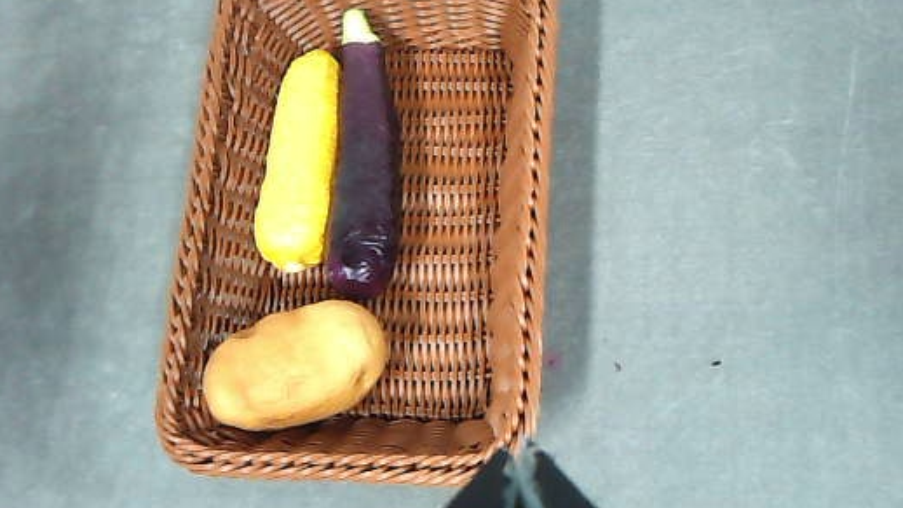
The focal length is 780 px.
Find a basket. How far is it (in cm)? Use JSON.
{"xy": [523, 194], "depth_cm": 40.1}
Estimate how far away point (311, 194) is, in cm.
42.5
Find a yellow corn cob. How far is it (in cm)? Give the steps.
Location: (300, 157)
Edges: (283, 269), (317, 50)
Size in pixels = √((317 - 283)² + (269 - 50)²) = 222 px
True size ≈ 13.1 cm
Distance from the camera = focal length · true size / size in pixels = 780 · 13.1 / 222 = 46.0 cm
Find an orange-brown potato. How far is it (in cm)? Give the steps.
Location: (297, 362)
Edges: (202, 390), (388, 344)
Size in pixels = √((388 - 202)² + (390 - 344)²) = 192 px
True size ≈ 9.2 cm
Distance from the camera = focal length · true size / size in pixels = 780 · 9.2 / 192 = 37.4 cm
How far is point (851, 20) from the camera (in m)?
0.463
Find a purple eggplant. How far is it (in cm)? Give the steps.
Location: (366, 159)
Edges: (360, 299), (374, 41)
Size in pixels = √((374 - 360)² + (299 - 41)²) = 258 px
True size ≈ 15.0 cm
Distance from the camera = focal length · true size / size in pixels = 780 · 15.0 / 258 = 45.3 cm
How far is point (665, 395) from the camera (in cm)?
42.8
